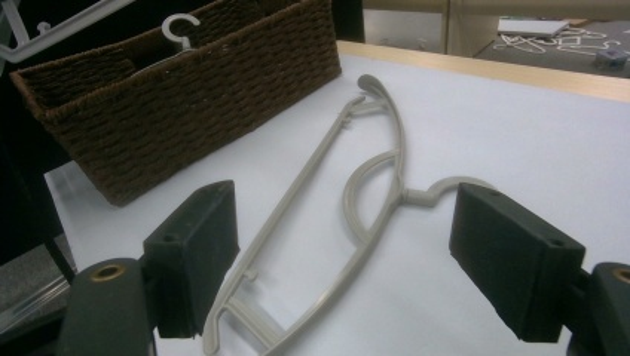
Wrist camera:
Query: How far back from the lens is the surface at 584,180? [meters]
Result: 0.270 m
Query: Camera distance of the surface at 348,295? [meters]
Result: 0.236 m
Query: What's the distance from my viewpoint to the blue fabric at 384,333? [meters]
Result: I don't see the blue fabric anywhere in the frame.
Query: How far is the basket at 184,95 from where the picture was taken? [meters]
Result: 0.372 m
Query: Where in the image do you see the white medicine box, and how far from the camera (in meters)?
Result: I don't see any white medicine box in this image.
